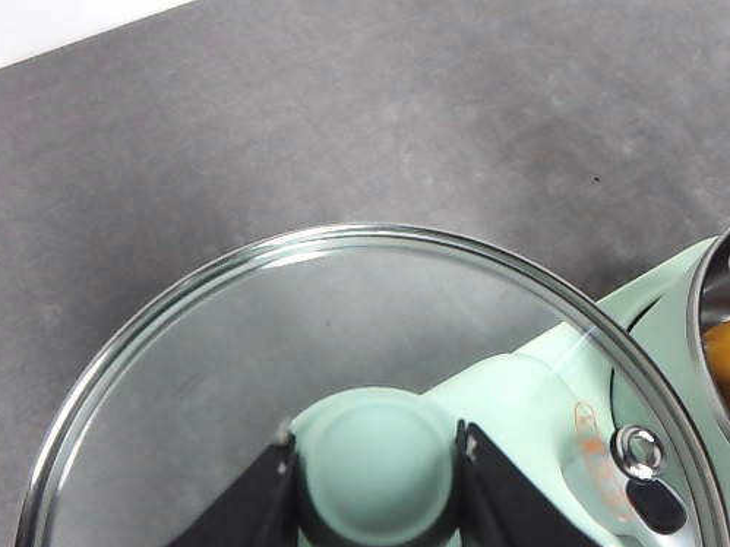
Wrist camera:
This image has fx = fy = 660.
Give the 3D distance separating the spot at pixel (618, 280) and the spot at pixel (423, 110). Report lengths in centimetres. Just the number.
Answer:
18.6
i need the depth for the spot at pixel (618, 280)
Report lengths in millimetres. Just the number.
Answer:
439
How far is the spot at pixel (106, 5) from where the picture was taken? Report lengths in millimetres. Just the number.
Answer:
492
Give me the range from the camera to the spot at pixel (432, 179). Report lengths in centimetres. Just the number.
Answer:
46.8
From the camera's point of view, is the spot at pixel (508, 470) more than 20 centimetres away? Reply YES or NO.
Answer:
NO
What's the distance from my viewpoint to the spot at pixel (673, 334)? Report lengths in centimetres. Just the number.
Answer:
28.1
